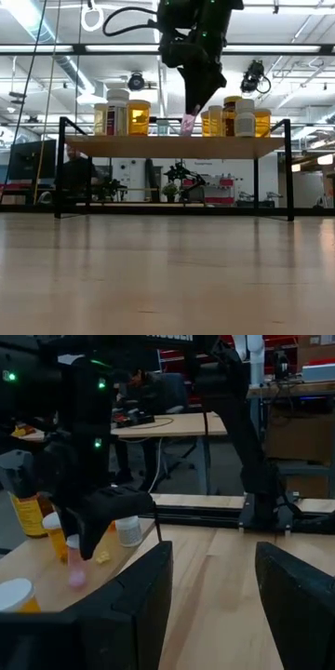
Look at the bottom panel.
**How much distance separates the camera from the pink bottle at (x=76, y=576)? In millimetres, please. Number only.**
389

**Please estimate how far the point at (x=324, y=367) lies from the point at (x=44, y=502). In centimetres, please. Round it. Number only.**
234

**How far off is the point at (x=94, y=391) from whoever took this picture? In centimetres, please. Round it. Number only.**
30

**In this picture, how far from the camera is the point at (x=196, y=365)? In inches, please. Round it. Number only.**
19

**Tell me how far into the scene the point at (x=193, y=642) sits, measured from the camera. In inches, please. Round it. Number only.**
18

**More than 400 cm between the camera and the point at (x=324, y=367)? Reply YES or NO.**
NO

